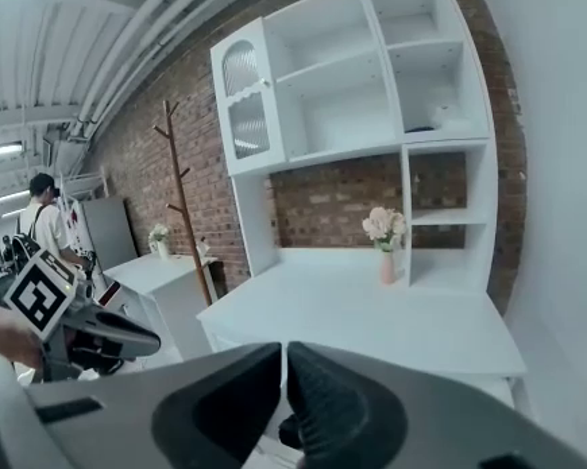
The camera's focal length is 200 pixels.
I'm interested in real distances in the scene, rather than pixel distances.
Question: Distance from the spot at (317, 72) to the spot at (352, 121)? Roughly is fine.
Answer: about 11 inches

Question: Estimate the distance from the camera to the spot at (114, 263). Roughly is fine.
Answer: about 76 inches

Question: Is it the spot at (352, 121) or the spot at (371, 72) that's farther from the camera?
Answer: the spot at (352, 121)

Question: Can you see whether the spot at (301, 268) or the spot at (317, 72) is farther from the camera?
Answer: the spot at (301, 268)

Question: Range to the spot at (336, 223)? Roughly is fine.
Answer: about 42 inches

Question: Where along the depth axis is the spot at (267, 154), counting from the camera? Roughly is fine.
Answer: about 30 inches

